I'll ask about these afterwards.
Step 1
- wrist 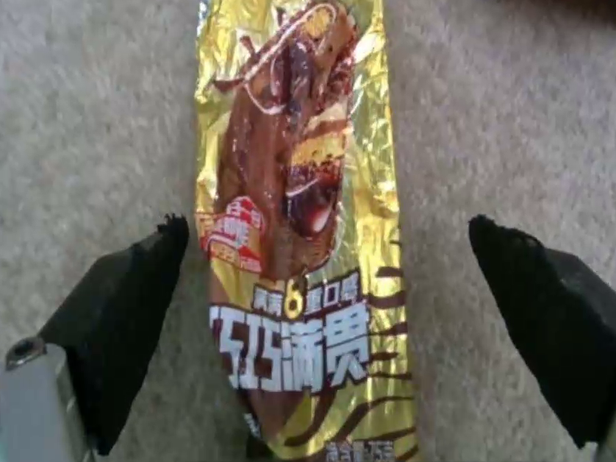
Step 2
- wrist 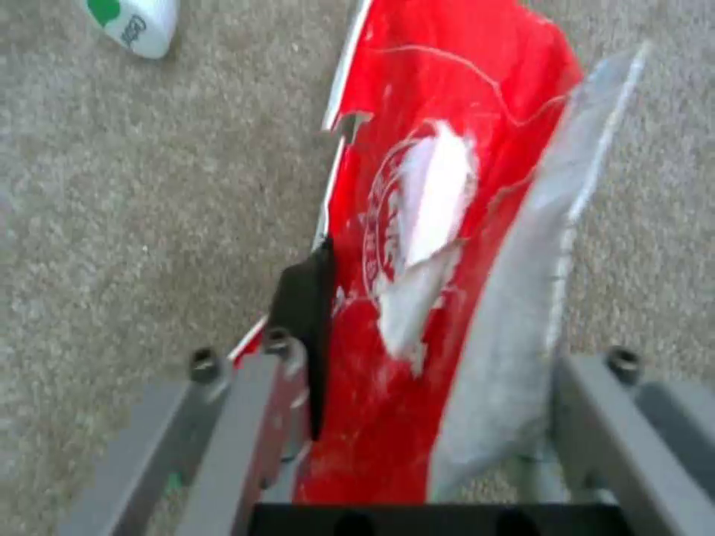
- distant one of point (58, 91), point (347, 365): point (58, 91)
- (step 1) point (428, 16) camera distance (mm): 164
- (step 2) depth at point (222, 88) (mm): 168
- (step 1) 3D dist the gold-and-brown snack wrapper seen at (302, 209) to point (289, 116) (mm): 26
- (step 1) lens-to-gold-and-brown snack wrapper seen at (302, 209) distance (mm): 117
